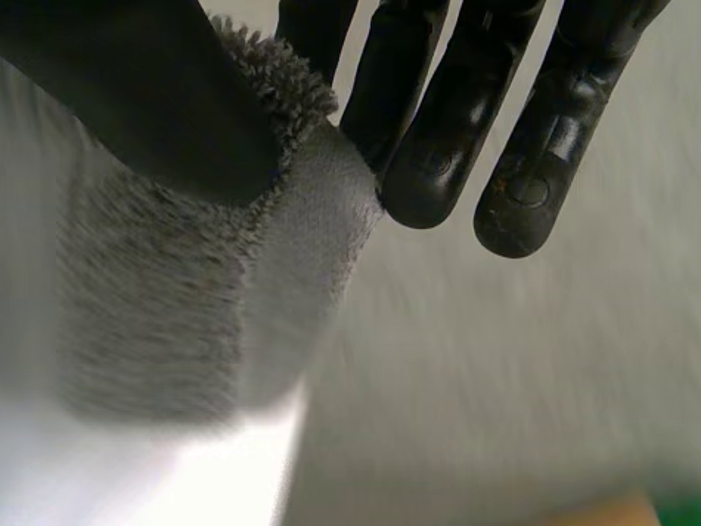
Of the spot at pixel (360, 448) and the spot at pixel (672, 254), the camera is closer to the spot at pixel (672, 254).
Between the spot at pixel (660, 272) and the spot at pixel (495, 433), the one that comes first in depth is the spot at pixel (660, 272).
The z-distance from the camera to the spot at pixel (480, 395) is 30.3 inches.
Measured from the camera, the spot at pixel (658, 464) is 31.3 inches away.
